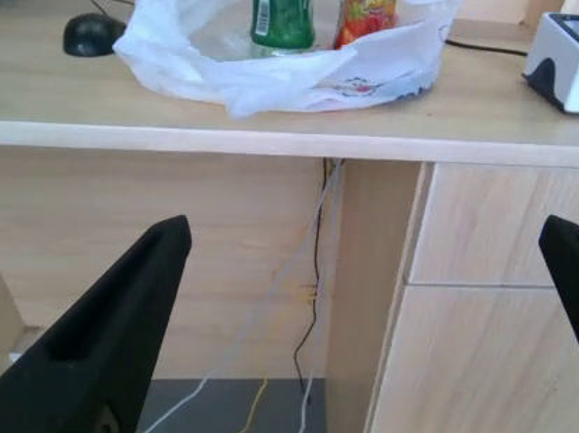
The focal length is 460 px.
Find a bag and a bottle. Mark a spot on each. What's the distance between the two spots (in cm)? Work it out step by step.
Bag: pixel (190, 53), depth ≈ 30.5 cm
Bottle: pixel (294, 11), depth ≈ 45.0 cm
Offset across the image ≈ 12.1 cm
Depth offset = 45.0 - 30.5 = 14.5 cm
Total distance = sqrt(offset across the image^2 + depth offset^2) = sqrt(12.1^2 + 14.5^2) = 18.9 cm
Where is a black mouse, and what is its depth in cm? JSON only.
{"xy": [94, 30], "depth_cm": 46.4}
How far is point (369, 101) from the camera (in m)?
0.39
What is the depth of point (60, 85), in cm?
39.7
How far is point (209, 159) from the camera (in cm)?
85.6
